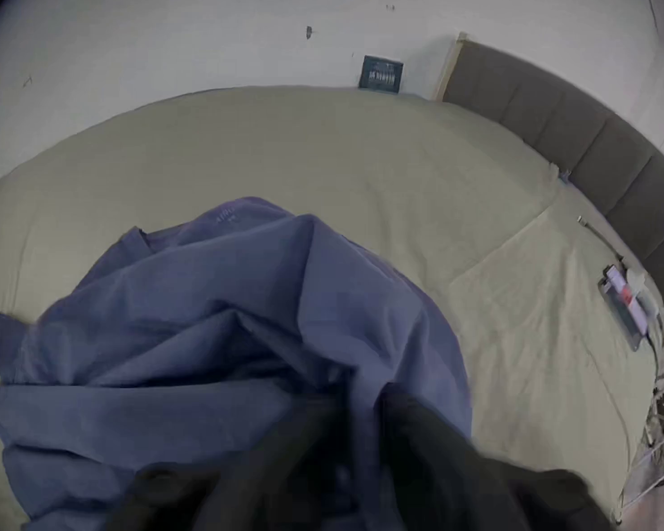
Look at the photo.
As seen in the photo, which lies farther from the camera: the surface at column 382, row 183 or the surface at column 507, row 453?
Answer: the surface at column 382, row 183
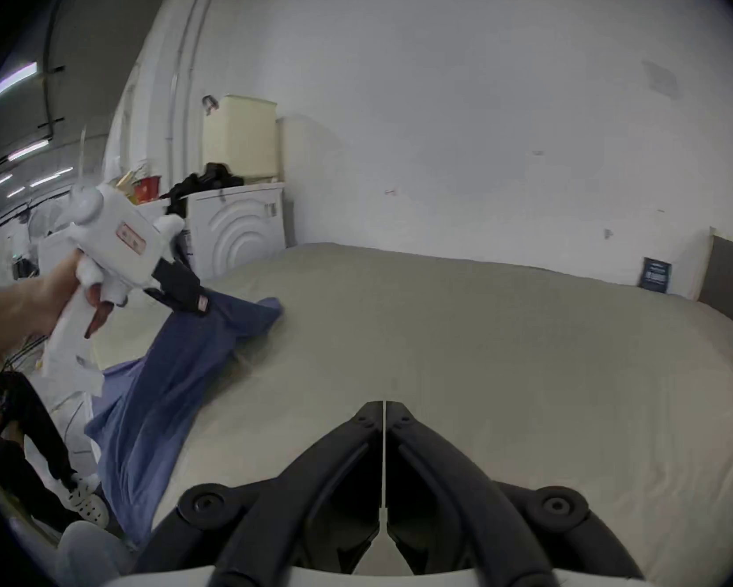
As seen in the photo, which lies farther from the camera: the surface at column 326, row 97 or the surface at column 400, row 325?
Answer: the surface at column 326, row 97
